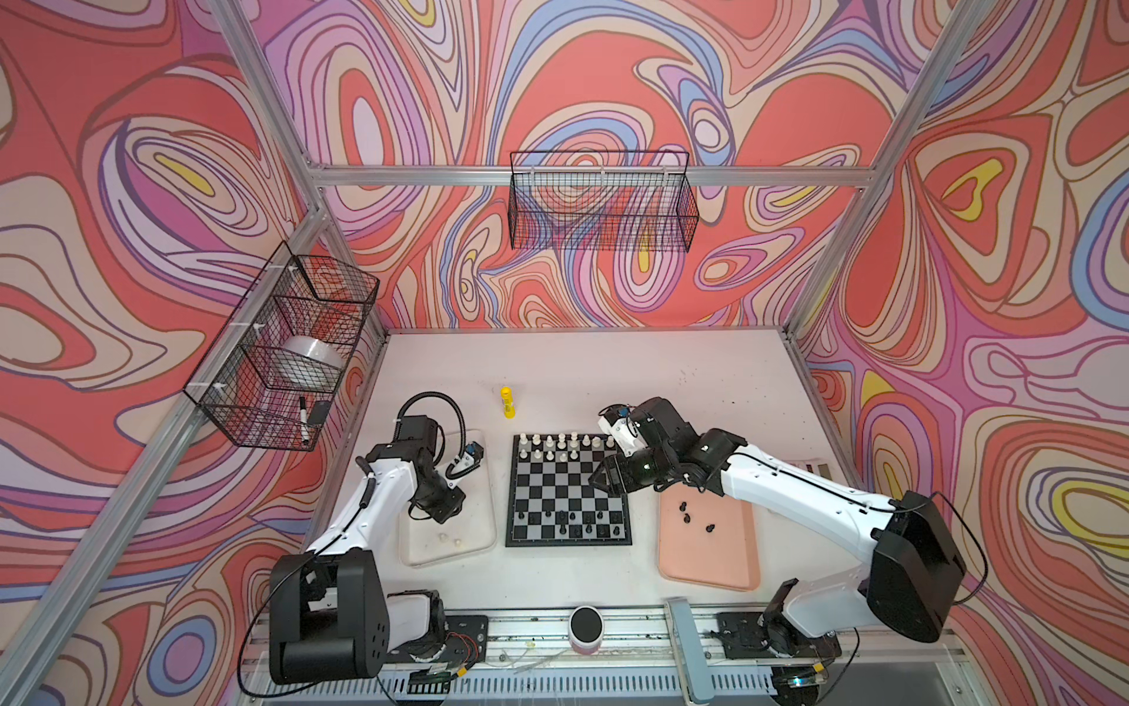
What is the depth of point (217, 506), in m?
0.691
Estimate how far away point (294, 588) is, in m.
0.411
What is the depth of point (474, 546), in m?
0.834
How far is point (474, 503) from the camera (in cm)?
90.8
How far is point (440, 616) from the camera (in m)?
0.677
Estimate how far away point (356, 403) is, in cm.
113.5
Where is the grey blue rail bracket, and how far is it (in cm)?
(688, 652), 69.1 cm
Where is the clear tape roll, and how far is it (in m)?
(319, 354), 0.729 m
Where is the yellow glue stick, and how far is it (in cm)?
(509, 410), 102.7 cm
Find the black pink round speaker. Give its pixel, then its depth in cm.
(585, 625), 71.8 cm
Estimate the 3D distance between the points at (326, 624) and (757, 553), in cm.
73.2
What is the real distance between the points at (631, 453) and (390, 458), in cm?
38.0
